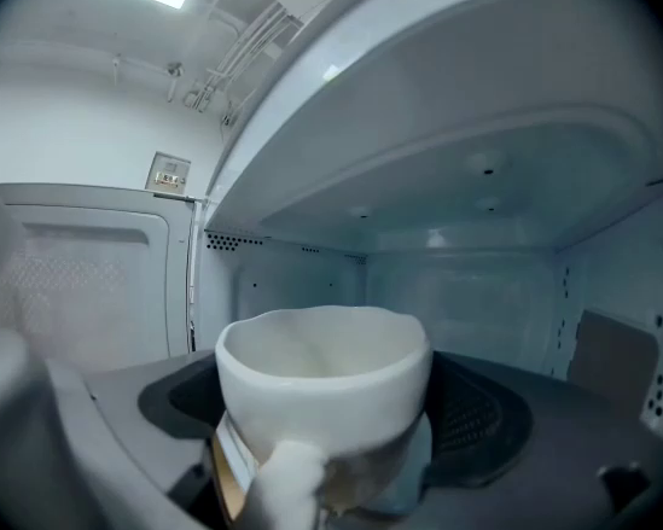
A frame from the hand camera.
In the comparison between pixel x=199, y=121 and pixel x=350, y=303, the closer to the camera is pixel x=350, y=303.
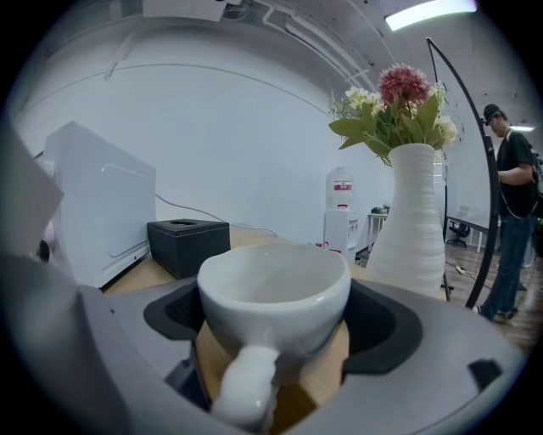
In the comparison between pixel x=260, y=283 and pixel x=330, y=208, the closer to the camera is pixel x=260, y=283.
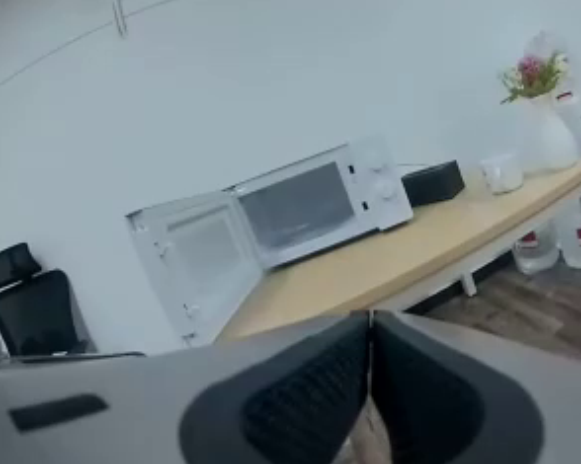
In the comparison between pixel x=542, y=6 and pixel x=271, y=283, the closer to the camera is pixel x=271, y=283.
